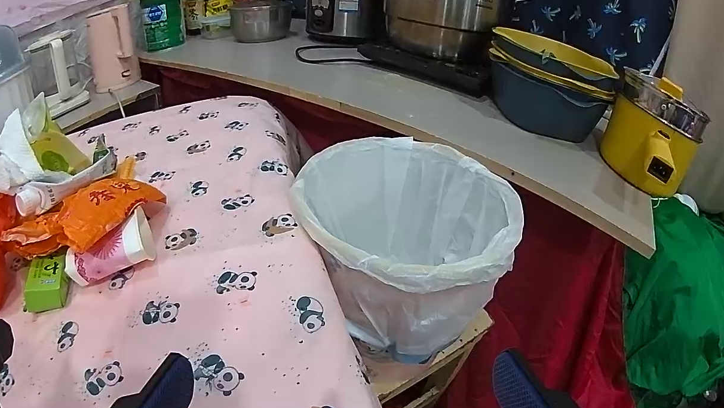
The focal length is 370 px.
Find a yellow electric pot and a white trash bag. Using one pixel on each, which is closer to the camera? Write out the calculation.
Yellow electric pot: at (653, 133), depth ≈ 37.5 cm
White trash bag: at (417, 233), depth ≈ 54.8 cm
Comparison: 37.5 < 54.8
Answer: yellow electric pot
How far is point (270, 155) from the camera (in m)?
0.46
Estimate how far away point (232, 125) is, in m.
0.53
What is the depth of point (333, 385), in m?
0.24
